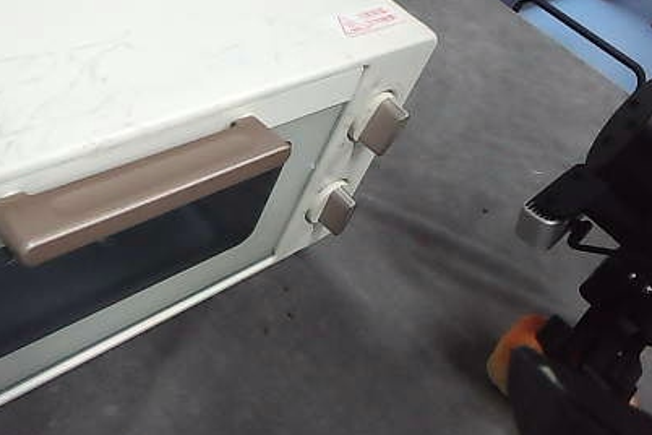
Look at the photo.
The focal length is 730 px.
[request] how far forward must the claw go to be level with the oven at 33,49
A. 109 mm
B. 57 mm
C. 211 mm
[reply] C
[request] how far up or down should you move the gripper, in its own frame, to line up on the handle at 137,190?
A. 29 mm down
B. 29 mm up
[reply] A
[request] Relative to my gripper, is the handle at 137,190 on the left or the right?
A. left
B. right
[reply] A
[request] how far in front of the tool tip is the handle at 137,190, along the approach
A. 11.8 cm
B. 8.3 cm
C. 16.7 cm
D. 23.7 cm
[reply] C
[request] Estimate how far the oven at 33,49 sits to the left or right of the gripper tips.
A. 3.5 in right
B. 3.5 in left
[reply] B
